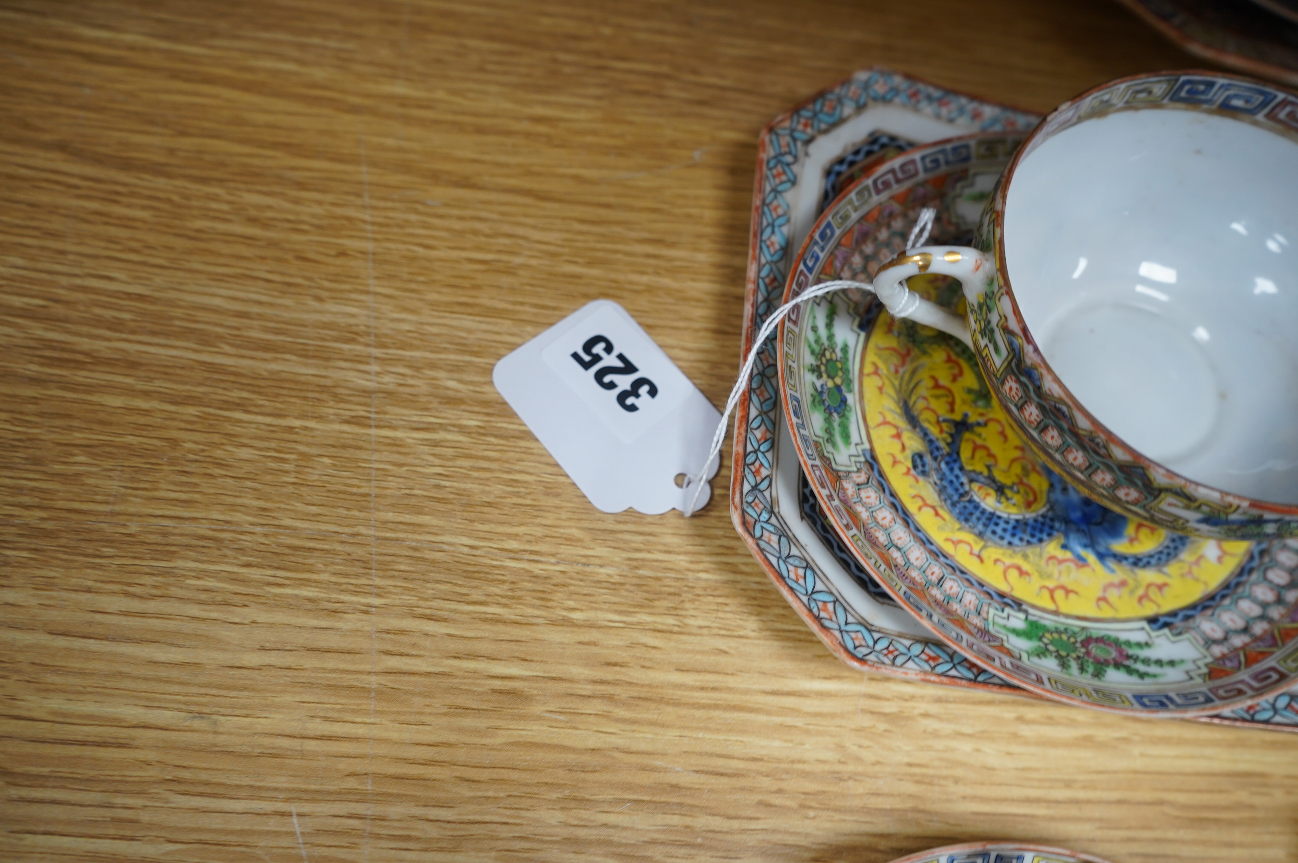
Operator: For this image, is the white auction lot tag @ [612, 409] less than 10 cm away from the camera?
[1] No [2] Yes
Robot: [1]
